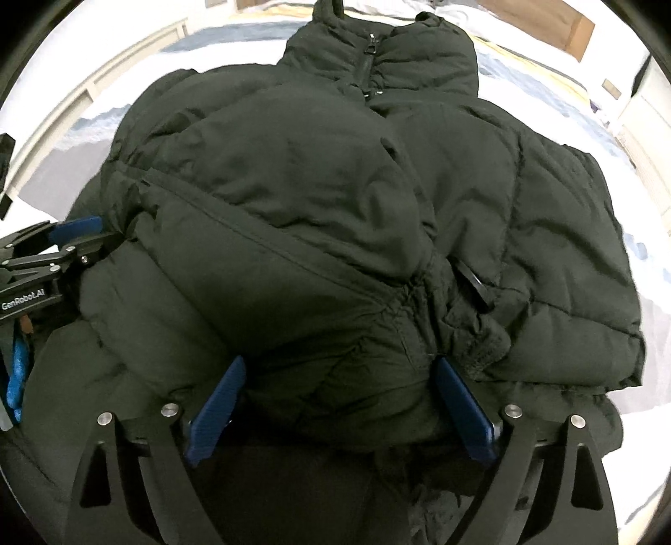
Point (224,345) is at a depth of 0.105 m.
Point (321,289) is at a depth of 0.093 m.
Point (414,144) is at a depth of 0.121 m.
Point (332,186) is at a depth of 0.096 m.
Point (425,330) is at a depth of 0.100 m.
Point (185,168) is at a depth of 0.100 m.
